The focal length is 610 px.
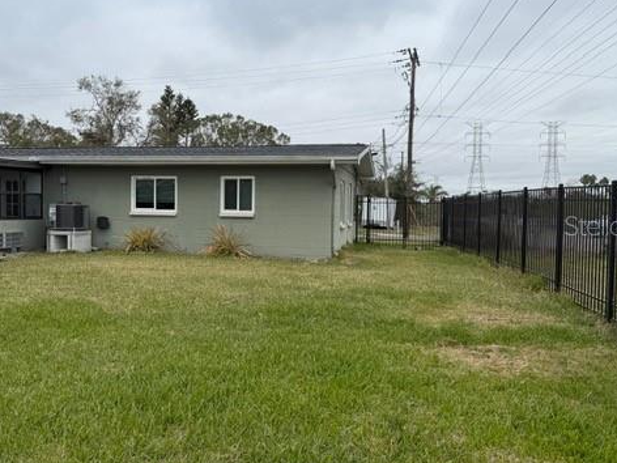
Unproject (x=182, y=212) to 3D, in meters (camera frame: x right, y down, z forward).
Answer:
(-3.23, -0.48, 15.40)

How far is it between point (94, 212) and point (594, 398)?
45.2ft

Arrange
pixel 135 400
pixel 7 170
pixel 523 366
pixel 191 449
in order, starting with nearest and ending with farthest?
pixel 191 449, pixel 135 400, pixel 523 366, pixel 7 170

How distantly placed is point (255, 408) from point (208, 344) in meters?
1.72

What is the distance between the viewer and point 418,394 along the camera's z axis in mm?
4389

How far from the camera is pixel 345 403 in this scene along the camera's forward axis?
4.12 meters

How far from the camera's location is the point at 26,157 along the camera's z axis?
15.8 metres

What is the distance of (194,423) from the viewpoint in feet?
12.0

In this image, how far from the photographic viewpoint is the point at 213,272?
11.1 m

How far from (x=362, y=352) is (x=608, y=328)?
322 centimetres

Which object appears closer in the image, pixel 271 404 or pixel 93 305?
pixel 271 404

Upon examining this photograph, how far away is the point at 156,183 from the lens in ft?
51.4

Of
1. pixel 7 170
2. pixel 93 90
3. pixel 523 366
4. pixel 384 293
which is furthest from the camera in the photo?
pixel 93 90

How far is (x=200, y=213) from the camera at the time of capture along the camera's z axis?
15304mm

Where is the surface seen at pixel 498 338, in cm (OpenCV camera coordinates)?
(195, 110, 643)

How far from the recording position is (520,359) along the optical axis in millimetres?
5673

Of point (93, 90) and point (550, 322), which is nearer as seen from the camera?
point (550, 322)

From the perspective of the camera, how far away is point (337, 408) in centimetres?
401

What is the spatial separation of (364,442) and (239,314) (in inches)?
147

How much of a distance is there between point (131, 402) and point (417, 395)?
1970 mm

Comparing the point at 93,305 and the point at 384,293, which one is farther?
the point at 384,293

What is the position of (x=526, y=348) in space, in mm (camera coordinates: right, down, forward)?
(2104, 1134, 6076)

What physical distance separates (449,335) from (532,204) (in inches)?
211
